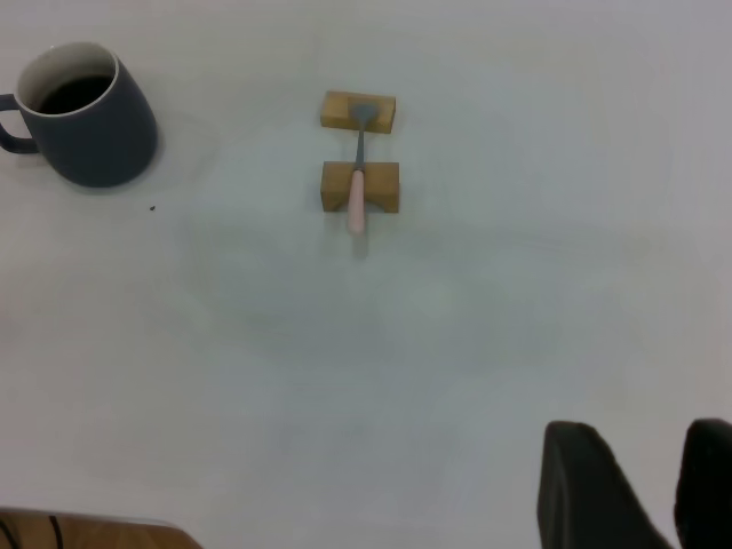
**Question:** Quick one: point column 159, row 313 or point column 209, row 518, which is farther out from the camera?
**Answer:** point column 159, row 313

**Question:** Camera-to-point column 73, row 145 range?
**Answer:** ~52.2 centimeters

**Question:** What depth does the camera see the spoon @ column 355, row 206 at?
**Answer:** ~51.2 centimeters

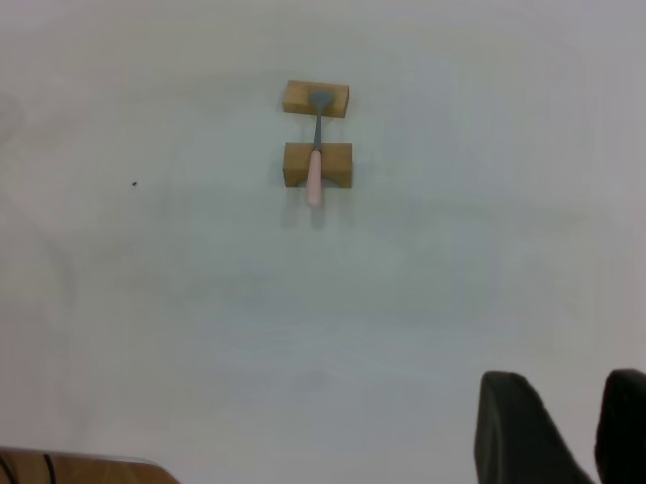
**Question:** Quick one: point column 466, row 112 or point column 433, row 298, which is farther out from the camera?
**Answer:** point column 466, row 112

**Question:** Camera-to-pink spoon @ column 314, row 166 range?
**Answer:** ~52.2 centimeters

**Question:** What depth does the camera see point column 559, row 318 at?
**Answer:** ~48.7 centimeters

